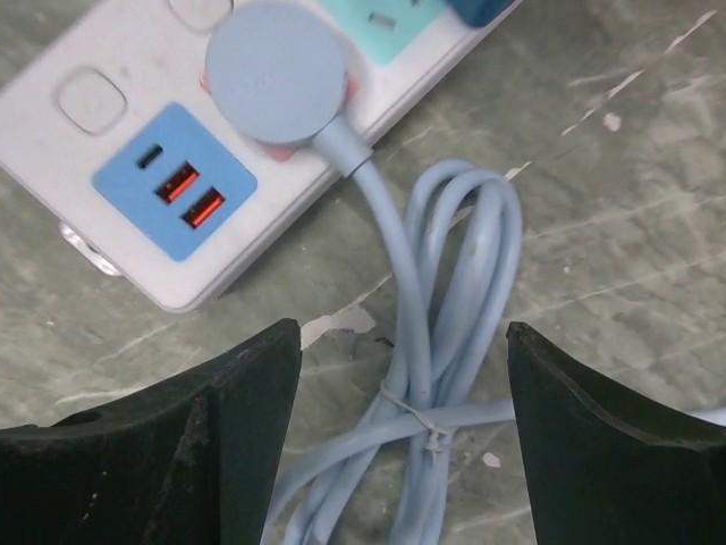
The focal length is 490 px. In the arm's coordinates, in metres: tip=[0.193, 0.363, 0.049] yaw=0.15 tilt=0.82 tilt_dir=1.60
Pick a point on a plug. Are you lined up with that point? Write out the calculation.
Plug: at (276, 67)
Where the gripper would land if it went straight down: (400, 328)
Offset right in the image ≈ -0.034 m
Offset up in the image ≈ 0.072 m
Image right, in the arm's axes = (cos(yaw), sin(yaw)) = (cos(0.15), sin(0.15)) = (0.989, 0.149)
Image up, in the arm's axes = (-sin(yaw), cos(yaw)) = (-0.149, 0.989)
Move = offset right · image right + offset up · image up = -0.034 · (0.989, 0.149) + 0.072 · (-0.149, 0.989) = (-0.044, 0.066) m
New position = tip + move = (0.193, 0.363) + (-0.044, 0.066) = (0.149, 0.429) m
Length of the move = √((-0.044)² + 0.066²) = 0.079 m
Lined up (within 0.02 m)? 0.079 ≥ 0.02, so no
